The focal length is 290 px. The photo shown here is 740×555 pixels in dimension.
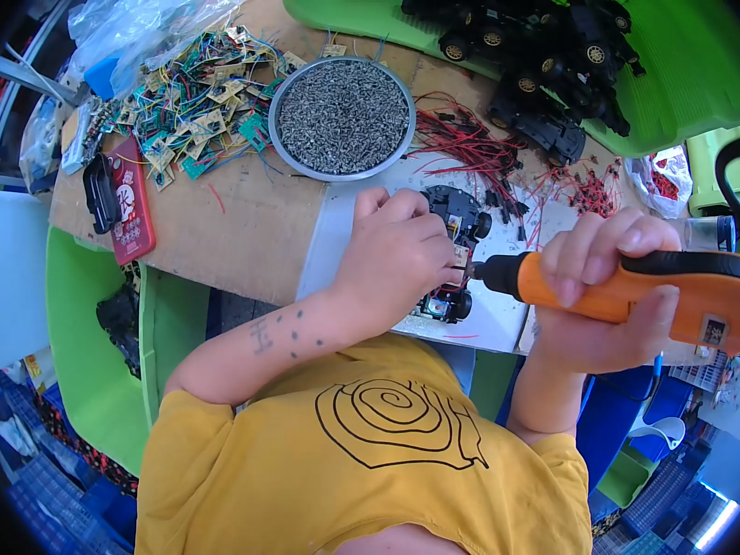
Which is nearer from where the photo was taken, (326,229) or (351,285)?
(351,285)

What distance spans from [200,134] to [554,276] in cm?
34.8

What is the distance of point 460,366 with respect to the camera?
1.454 feet

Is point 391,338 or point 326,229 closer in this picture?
point 326,229

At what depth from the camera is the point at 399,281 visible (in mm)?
192

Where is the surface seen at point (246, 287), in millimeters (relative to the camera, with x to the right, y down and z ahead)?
(-139, 13, 300)

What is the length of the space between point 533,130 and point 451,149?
118 mm

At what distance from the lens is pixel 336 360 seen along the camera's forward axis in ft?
1.120

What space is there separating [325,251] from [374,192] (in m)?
0.104

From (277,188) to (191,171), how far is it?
112 millimetres

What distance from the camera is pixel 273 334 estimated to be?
0.220 metres

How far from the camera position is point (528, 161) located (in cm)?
31.5

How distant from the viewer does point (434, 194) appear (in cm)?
29.5

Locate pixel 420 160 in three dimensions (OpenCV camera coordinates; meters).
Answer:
(0.057, -0.132, 0.300)

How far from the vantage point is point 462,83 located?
0.292 meters

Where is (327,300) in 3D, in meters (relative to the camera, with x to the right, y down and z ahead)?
(-0.033, 0.018, 0.218)

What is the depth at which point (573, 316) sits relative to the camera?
0.407 ft

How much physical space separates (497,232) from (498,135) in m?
0.129

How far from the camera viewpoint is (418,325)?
1.051 feet

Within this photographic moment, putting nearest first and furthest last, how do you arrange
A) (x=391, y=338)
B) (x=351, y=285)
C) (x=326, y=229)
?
(x=351, y=285), (x=326, y=229), (x=391, y=338)

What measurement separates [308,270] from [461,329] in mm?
192

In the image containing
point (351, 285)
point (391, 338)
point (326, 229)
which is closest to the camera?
point (351, 285)
